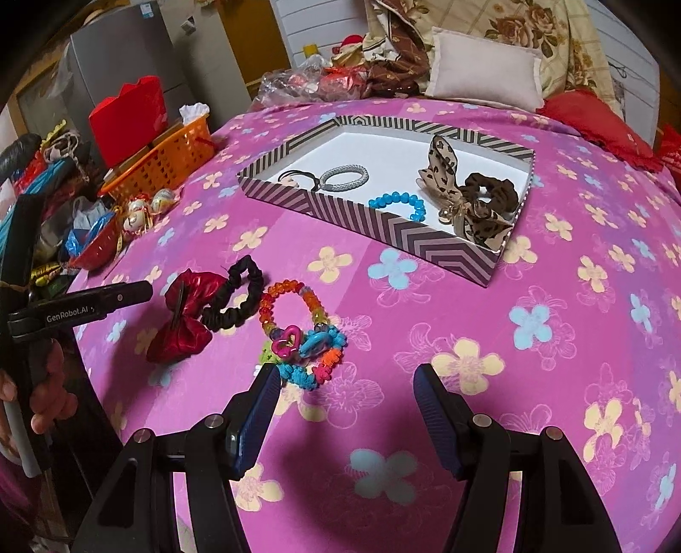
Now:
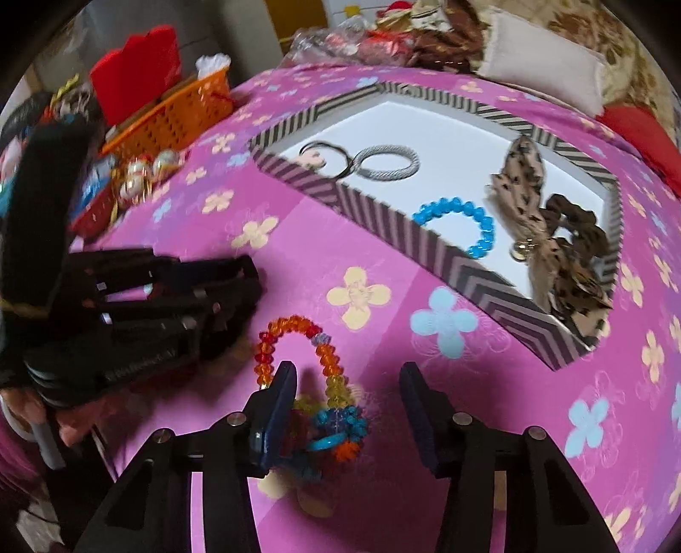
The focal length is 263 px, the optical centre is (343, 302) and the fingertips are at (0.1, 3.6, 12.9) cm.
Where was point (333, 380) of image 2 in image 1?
[317, 312]
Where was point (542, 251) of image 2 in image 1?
[460, 211]
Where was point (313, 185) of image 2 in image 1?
[291, 198]
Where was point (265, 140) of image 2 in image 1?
[250, 172]
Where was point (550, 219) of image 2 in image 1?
[468, 191]
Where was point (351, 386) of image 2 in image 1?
[330, 317]
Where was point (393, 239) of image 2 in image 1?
[351, 224]
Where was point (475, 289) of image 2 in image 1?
[407, 238]
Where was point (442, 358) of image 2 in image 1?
[393, 290]
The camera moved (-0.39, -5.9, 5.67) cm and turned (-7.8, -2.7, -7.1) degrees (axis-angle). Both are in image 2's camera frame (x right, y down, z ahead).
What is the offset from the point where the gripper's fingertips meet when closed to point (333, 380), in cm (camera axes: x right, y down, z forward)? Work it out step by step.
In image 1: (317, 312)
Lens distortion: small
Without the rotation = (317, 312) rotated by (7.8, 2.7, 7.1) degrees = (331, 274)
Parallax in y = 274 − 380 = -106 px
Pixels from centre = 274 − 302 = -28 px
Depth = (focal length × move down − pixels from centre × move ahead) ÷ parallax = (263 × (-5.9) − (-28) × 5.67) ÷ (-106) = (-1551.7 − (-158.76)) ÷ (-106) = -1392.94 ÷ (-106) = 13.1 cm
Right of the camera = (x − centre x) × depth ÷ focal length = (333 − 343) × 13.1 ÷ 263 = -0.5 cm
Down from the camera = (y − centre y) × depth ÷ focal length = (380 − 302) × 13.1 ÷ 263 = 3.9 cm
Offset = (right, down, depth) − fingertips = (-0.5, 3.9, 13.1) − (0.1, 3.6, 12.9) = (-0.6, 0.3, 0.2) cm
Between the fingers? yes
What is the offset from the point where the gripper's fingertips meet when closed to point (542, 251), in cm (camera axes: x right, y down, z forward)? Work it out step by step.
In image 1: (460, 211)
Lens distortion: significant, but it mostly cancels in the depth
Without the rotation = (460, 211) rotated by (7.8, 2.7, 7.1) degrees = (496, 184)
Parallax in y = 184 − 251 = -67 px
Pixels from centre = 184 − 302 = -118 px
Depth = (focal length × move down − pixels from centre × move ahead) ÷ parallax = (263 × (-5.9) − (-118) × 5.67) ÷ (-67) = (-1551.7 − (-669.06)) ÷ (-67) = -882.64 ÷ (-67) = 13.2 cm
Right of the camera ≈ 12.9 cm
Down from the camera ≈ -3.3 cm
Offset = (right, down, depth) − fingertips = (12.9, -3.3, 13.2) − (0.1, 3.6, 12.9) = (12.8, -6.9, 0.3) cm
Between the fingers? no
